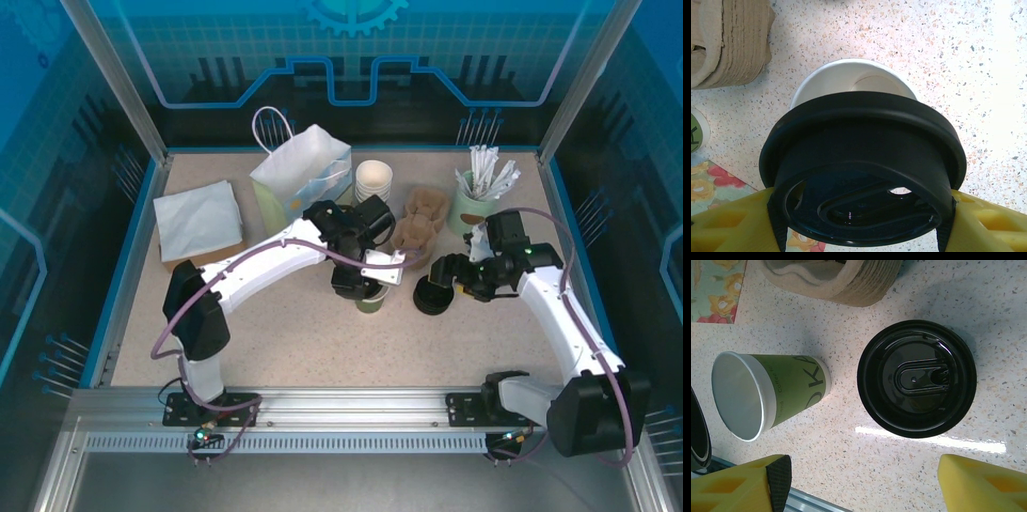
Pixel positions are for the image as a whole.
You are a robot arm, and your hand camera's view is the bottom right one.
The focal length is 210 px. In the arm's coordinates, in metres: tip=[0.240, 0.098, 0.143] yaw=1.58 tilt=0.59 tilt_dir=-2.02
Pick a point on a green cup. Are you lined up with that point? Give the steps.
Green cup: pixel (770, 394)
Going straight down, the gripper lands at: (920, 408)
Error right in the image ≈ -0.115 m
Error up in the image ≈ 0.012 m
Image right, in the arm's axes = (cos(yaw), sin(yaw)) = (cos(1.58), sin(1.58)) = (-0.009, 1.000)
Image up, in the arm's axes = (-sin(yaw), cos(yaw)) = (-1.000, -0.009)
Move = error right · image right + error up · image up = -0.115 · (-0.009, 1.000) + 0.012 · (-1.000, -0.009) = (-0.011, -0.115) m
Goal = tip + move = (0.240, 0.098) + (-0.011, -0.115) = (0.229, -0.017) m
Distance to move = √((-0.011)² + (-0.115)²) = 0.116 m
Lined up (within 0.02 m)? 0.116 ≥ 0.02, so no
